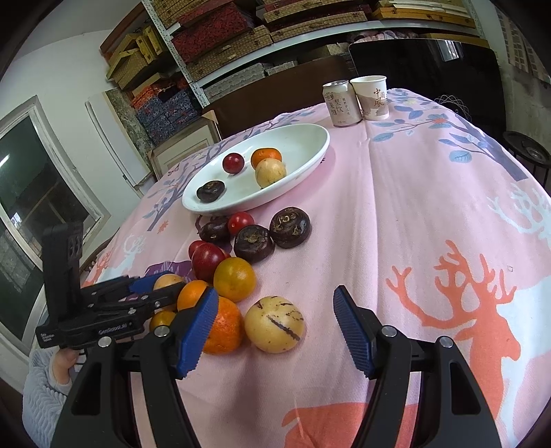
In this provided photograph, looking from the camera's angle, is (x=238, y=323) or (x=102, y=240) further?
(x=102, y=240)

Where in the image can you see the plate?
[310, 155]

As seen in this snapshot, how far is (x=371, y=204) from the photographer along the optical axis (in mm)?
196

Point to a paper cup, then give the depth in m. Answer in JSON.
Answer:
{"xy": [372, 98], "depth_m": 0.303}

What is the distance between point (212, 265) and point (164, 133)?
1.630 meters

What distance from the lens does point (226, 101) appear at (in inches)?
42.30

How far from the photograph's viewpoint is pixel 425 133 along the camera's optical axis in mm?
230

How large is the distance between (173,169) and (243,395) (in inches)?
29.91

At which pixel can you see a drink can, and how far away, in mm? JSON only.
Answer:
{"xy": [341, 103], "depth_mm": 334}

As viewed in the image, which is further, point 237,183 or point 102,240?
point 102,240

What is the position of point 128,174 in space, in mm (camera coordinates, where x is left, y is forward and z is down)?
(1098, 1247, -446)

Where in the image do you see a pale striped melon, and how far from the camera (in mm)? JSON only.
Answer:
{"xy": [274, 323], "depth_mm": 124}

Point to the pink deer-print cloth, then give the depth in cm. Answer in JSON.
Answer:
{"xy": [430, 206], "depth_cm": 15.7}

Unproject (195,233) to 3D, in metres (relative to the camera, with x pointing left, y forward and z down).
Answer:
(0.121, 0.299, -0.003)

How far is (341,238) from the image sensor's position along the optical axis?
184 millimetres

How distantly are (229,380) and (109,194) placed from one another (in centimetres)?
153.2

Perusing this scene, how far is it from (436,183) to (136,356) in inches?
10.41

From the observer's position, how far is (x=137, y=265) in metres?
0.318

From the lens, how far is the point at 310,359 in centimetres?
12.2

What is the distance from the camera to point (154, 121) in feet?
4.175

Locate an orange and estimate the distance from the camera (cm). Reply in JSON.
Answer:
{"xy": [224, 325], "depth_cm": 13.3}

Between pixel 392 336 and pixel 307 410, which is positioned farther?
pixel 307 410

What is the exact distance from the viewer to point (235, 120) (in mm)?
1139
